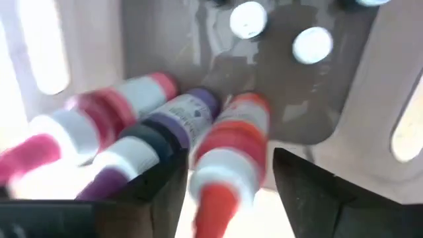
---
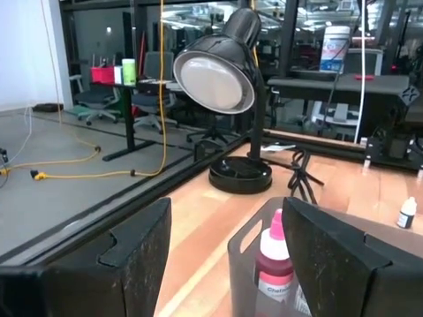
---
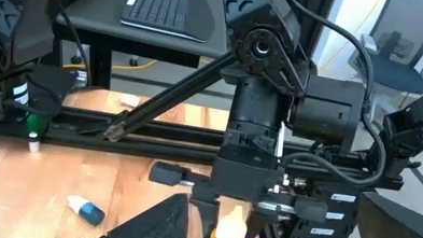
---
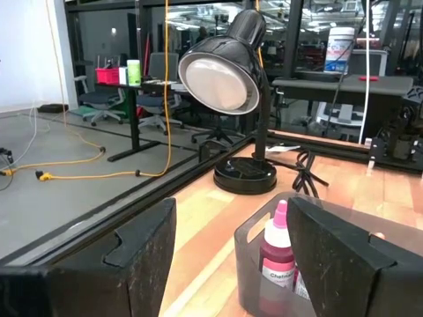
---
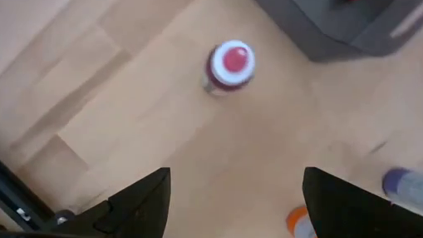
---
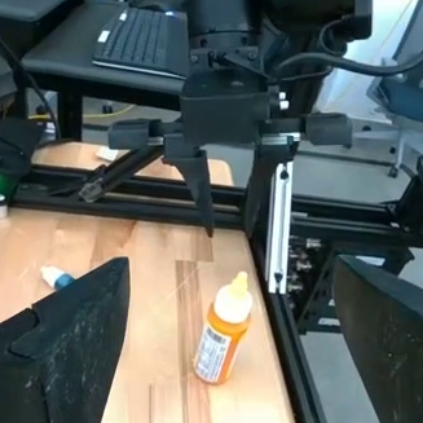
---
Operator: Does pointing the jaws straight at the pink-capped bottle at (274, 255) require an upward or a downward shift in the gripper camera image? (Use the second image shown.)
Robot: down
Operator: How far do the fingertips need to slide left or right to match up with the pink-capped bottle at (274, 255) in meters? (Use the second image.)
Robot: right 0.048
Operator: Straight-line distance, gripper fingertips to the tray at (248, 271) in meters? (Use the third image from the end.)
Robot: 0.178
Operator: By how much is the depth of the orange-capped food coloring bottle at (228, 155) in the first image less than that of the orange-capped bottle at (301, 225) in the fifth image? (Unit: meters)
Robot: 0.171
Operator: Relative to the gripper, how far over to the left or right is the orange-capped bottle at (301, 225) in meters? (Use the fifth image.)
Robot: right 0.082
